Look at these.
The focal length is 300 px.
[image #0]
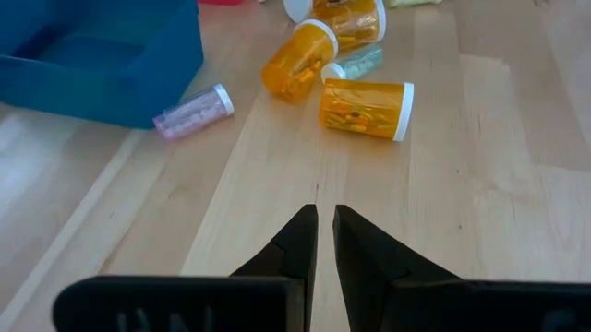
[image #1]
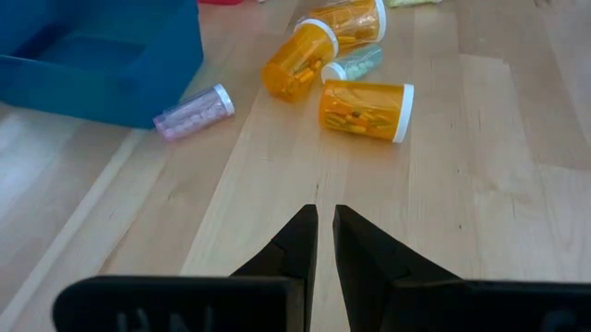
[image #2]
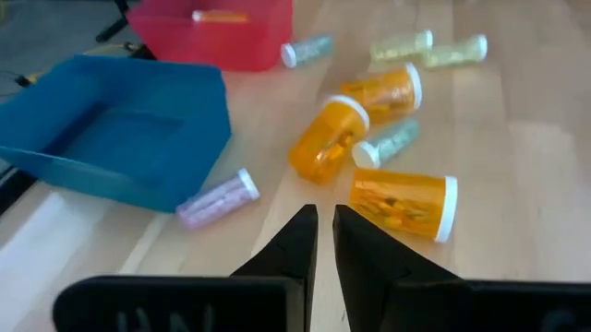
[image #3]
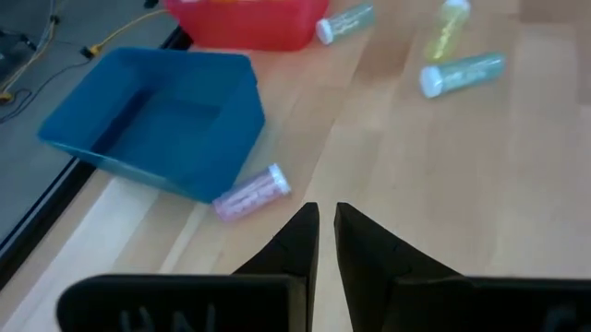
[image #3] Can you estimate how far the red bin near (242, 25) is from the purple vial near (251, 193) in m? 0.212m
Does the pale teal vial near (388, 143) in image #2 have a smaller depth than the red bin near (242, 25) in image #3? Yes
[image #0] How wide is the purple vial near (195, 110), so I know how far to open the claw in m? 0.025m
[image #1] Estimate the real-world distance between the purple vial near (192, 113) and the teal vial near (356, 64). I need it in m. 0.151m
